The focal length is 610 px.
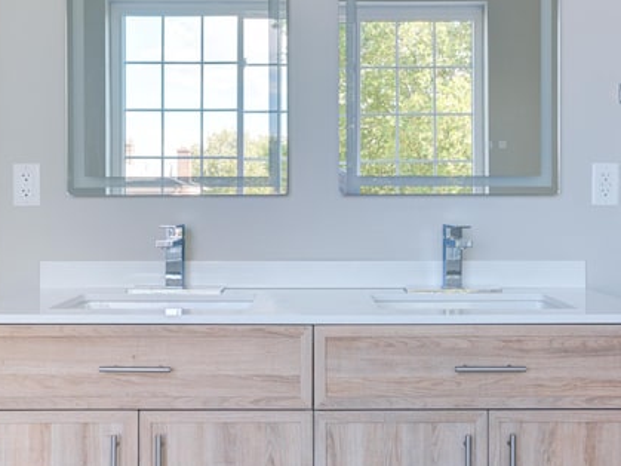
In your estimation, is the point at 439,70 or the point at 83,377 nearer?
the point at 83,377

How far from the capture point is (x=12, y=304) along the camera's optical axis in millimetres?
1453

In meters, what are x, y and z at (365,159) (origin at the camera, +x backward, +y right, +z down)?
(-1.76, 0.16, -0.21)

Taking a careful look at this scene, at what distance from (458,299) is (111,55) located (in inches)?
47.4

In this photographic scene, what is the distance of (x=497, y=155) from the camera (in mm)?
1762

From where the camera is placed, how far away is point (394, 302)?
1665 millimetres

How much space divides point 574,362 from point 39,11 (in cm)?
168

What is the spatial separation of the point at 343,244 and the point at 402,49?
592 mm

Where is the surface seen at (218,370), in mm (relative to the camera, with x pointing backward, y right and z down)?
(-1335, -198, 295)

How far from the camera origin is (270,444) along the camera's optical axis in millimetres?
1335

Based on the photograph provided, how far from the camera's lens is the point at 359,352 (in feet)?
4.37

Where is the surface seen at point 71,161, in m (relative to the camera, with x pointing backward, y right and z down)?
(-1.75, -0.69, -0.21)

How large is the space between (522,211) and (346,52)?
69cm

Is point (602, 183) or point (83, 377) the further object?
point (602, 183)

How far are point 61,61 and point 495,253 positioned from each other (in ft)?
4.50

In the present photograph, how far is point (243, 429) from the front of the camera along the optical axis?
1.34 meters

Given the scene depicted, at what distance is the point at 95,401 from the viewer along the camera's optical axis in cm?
133

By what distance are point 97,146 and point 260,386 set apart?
0.88 metres

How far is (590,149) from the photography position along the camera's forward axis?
1.75 m

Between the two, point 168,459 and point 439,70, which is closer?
point 168,459

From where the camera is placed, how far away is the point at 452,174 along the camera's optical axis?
176cm
